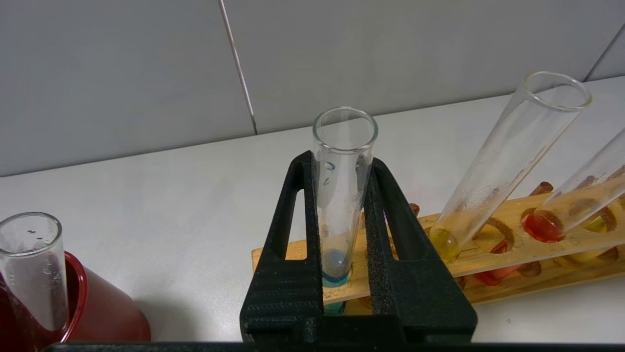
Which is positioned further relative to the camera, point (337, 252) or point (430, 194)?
point (430, 194)

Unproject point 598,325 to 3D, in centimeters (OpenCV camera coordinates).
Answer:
(20.4, 10.7, 22.1)

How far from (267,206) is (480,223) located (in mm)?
201

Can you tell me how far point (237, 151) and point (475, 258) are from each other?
258 millimetres

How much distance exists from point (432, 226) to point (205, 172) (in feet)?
0.799

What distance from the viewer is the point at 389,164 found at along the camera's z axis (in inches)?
12.70

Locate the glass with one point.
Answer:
(341, 205)

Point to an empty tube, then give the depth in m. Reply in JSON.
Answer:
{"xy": [32, 264], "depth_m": 0.109}

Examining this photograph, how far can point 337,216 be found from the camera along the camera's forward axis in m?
0.118

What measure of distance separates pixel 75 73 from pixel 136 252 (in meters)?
0.167

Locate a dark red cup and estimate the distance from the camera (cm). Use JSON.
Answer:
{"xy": [98, 313], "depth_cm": 17.9}

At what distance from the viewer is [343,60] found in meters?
0.310

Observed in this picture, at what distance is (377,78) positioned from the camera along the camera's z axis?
1.095ft

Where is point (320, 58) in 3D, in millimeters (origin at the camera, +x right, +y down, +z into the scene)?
(11, -111, 304)

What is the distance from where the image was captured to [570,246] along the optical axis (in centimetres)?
16.8

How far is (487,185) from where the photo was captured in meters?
0.117

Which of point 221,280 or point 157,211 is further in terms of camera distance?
point 157,211

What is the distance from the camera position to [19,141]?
12.57 inches

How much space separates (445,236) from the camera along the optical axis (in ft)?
0.504

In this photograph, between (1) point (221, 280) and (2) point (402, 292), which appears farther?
(1) point (221, 280)
